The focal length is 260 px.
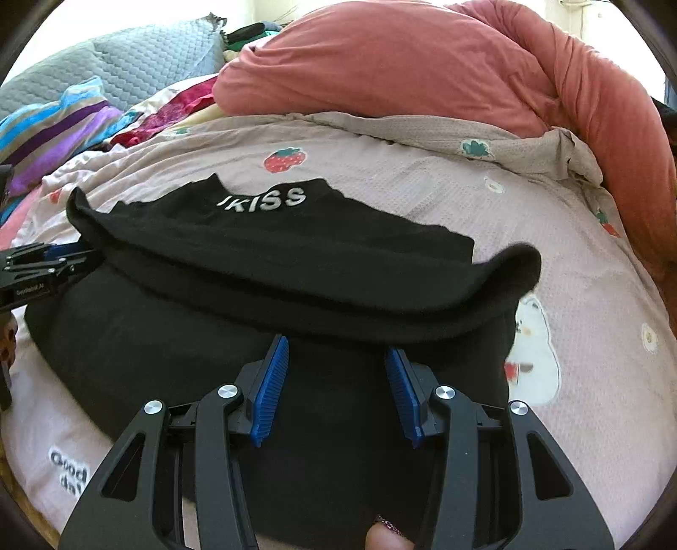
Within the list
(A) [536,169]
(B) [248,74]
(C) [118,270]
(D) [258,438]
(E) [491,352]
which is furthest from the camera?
(B) [248,74]

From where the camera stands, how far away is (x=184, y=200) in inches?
9.40

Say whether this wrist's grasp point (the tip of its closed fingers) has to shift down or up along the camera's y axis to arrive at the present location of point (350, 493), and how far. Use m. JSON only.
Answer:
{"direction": "down", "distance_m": 0.059}

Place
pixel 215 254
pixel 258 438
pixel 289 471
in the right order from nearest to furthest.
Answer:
pixel 258 438 < pixel 289 471 < pixel 215 254

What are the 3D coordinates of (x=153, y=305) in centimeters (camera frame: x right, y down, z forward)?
(-13.1, 2.0, 15.2)

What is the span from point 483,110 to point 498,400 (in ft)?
1.230

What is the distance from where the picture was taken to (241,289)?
0.147 m

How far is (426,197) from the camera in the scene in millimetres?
245

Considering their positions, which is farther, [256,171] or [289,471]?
[256,171]

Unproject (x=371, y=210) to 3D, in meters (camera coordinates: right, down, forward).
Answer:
(0.030, -0.057, 0.216)

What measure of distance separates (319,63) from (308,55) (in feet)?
0.091

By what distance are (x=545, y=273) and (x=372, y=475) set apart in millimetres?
206

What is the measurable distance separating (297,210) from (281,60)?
0.339 metres

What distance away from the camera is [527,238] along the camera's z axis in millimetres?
202

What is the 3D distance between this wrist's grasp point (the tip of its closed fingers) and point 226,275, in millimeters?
79

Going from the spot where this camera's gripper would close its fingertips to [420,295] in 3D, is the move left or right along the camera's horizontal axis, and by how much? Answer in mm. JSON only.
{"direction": "right", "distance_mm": 40}

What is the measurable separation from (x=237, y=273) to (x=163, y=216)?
0.540 ft

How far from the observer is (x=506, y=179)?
0.280 meters

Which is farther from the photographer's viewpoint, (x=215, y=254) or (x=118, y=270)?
(x=118, y=270)

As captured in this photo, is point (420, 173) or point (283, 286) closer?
point (283, 286)

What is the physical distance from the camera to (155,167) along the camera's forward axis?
33.0 cm

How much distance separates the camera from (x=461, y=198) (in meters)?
0.245

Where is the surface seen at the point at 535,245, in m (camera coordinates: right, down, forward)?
(0.191, -0.031, 0.196)

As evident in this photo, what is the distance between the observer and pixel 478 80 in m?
0.252

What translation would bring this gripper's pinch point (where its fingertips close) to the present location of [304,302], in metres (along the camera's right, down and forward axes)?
(-0.018, -0.023, 0.007)

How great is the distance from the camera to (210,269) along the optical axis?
0.484ft

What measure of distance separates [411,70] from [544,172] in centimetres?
24.9
